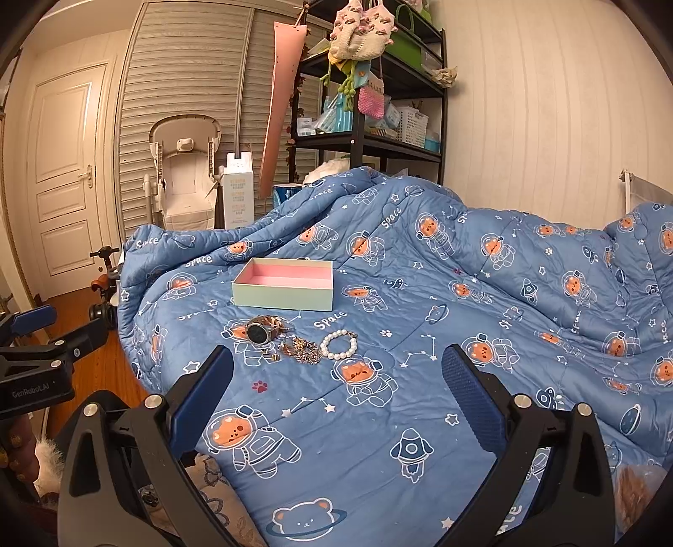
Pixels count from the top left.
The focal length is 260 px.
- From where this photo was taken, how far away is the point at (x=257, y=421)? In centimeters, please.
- 25 cm
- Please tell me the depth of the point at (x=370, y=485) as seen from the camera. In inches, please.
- 7 in
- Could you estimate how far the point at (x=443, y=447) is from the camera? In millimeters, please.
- 226 mm
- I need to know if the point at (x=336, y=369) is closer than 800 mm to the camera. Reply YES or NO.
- YES
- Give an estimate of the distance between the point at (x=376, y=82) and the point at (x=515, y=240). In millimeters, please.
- 810 mm
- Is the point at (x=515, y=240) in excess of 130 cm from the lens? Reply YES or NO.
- NO
